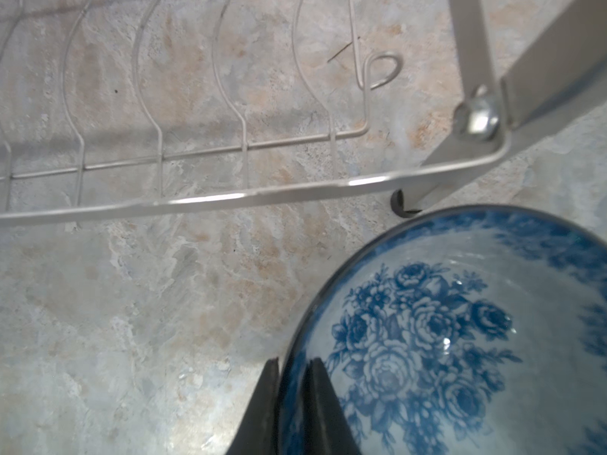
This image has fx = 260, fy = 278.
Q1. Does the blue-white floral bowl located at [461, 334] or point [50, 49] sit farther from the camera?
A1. Point [50, 49]

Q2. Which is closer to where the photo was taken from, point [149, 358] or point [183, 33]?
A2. Point [149, 358]

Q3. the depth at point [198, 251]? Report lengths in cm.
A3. Approximately 14.4 centimeters

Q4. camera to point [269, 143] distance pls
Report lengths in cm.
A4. Approximately 14.8 centimeters

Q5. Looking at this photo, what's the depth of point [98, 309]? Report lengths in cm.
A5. Approximately 14.4 centimeters

